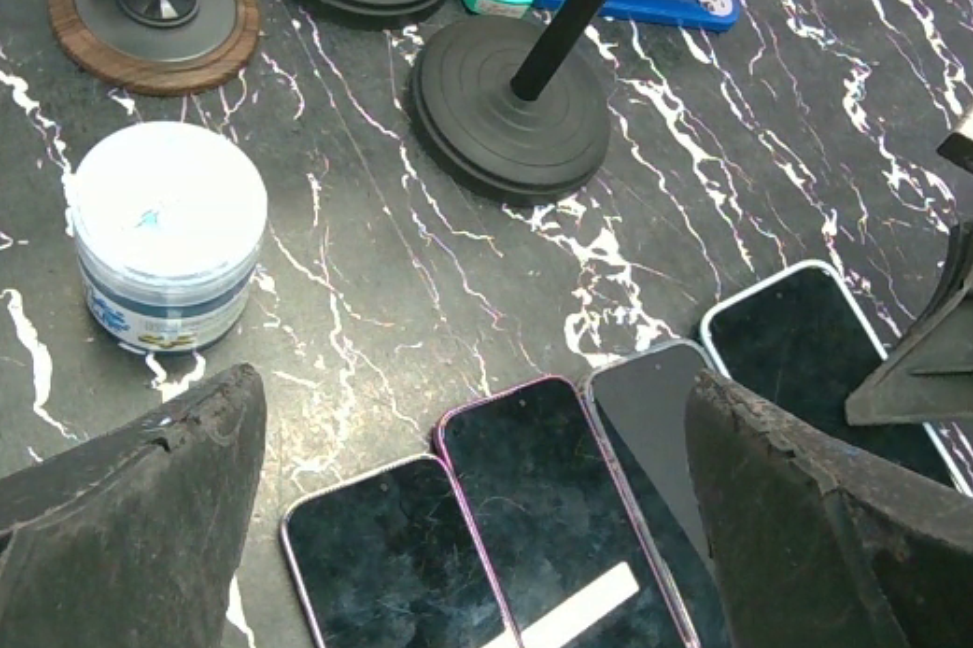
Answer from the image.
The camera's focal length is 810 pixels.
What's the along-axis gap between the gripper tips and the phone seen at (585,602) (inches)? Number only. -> 1.2
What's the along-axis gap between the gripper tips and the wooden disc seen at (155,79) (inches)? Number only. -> 8.8
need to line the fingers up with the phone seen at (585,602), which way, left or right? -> right
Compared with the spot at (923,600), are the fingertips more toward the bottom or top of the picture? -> top
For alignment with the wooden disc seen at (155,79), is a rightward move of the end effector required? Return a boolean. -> false
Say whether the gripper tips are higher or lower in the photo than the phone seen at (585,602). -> higher
